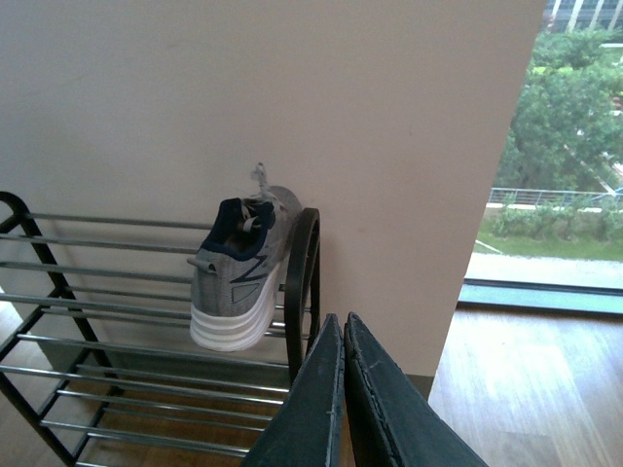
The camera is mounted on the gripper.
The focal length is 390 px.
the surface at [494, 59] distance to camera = 445 mm
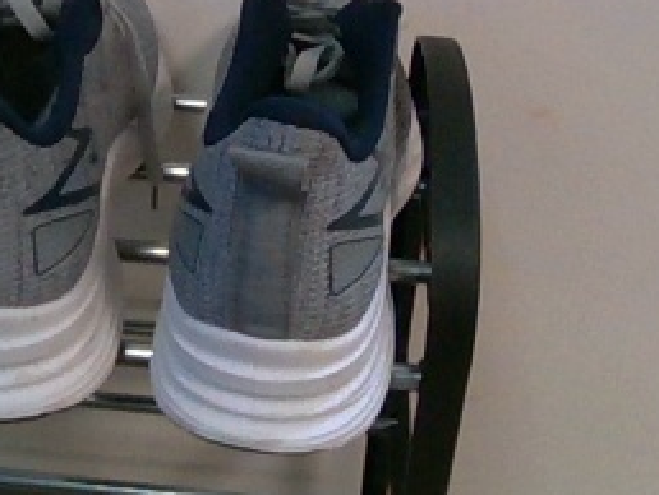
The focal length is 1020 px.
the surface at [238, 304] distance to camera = 337 mm
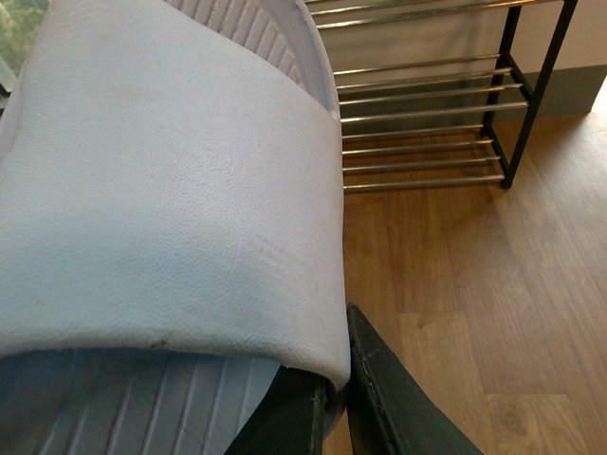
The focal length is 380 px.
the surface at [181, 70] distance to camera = 74 mm
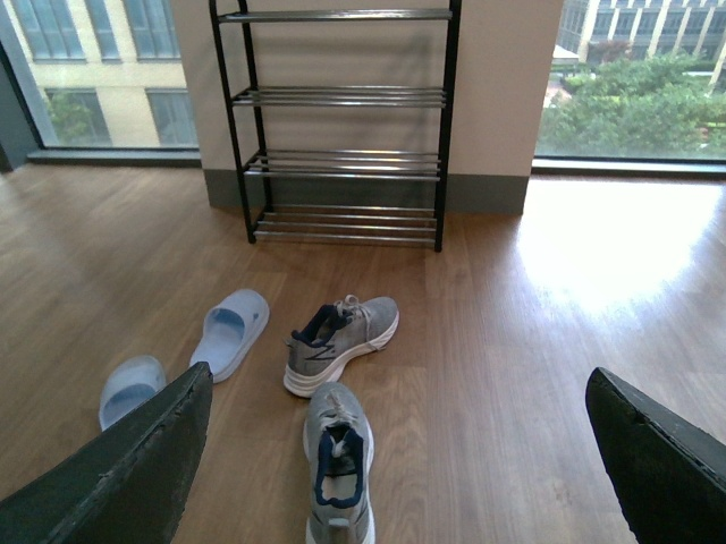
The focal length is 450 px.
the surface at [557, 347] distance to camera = 850 mm
